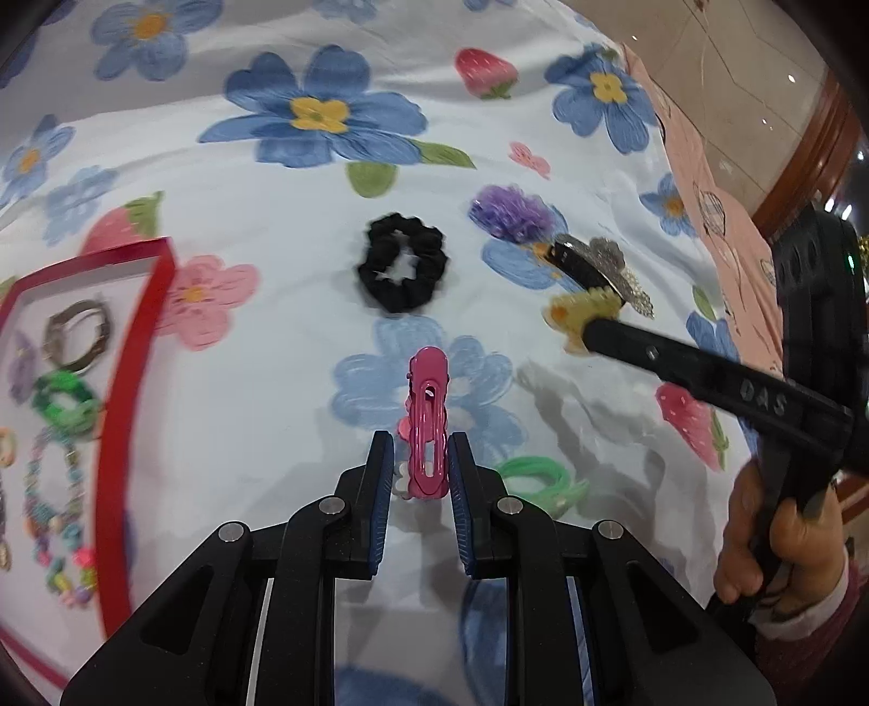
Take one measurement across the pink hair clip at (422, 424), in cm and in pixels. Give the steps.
Physical span ≈ 5.9 cm
Endpoints: (422, 499), (424, 347)
Span in pixels = sqrt((424 - 422)^2 + (499 - 347)^2) = 152 px
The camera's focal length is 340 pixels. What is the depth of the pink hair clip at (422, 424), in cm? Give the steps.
Depth = focal length * physical span / span in pixels = 340 * 5.9 / 152 = 13.2 cm
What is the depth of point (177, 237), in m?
0.20
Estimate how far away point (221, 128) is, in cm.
27.0
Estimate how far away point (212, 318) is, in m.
0.18
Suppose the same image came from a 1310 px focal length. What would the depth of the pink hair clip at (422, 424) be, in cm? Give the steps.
Depth = focal length * physical span / span in pixels = 1310 * 5.9 / 152 = 50.8 cm
